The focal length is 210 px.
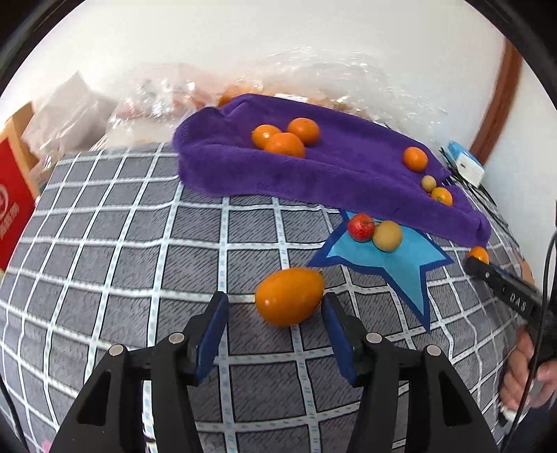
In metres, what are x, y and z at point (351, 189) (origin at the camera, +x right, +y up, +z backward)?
(0.065, 0.045, -0.172)

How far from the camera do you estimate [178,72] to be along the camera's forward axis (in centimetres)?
23.7

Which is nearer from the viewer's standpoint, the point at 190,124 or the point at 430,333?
the point at 430,333

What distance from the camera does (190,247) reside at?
0.460 feet

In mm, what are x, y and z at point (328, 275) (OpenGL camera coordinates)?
(36, -23, -142)

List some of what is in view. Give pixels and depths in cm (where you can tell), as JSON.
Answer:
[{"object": "tan fruit", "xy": [387, 235], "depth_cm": 15.4}, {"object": "red apple", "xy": [361, 227], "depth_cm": 15.8}, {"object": "red box", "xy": [12, 206]}, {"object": "oval orange", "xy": [289, 296], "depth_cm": 10.2}]

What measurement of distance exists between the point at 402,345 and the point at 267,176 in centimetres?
16.4

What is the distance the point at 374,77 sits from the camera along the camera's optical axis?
0.321m

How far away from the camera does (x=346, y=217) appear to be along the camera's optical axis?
0.182m

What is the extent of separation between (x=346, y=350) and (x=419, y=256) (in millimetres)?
149

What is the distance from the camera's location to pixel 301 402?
0.088 meters

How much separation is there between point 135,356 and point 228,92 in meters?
0.384

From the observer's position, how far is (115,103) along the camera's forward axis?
7.54 inches

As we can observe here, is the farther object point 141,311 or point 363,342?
point 141,311

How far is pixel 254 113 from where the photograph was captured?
25.2 cm

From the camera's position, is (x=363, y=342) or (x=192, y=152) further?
(x=192, y=152)

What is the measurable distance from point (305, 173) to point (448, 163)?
1.490 feet

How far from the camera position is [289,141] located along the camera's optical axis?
179 millimetres
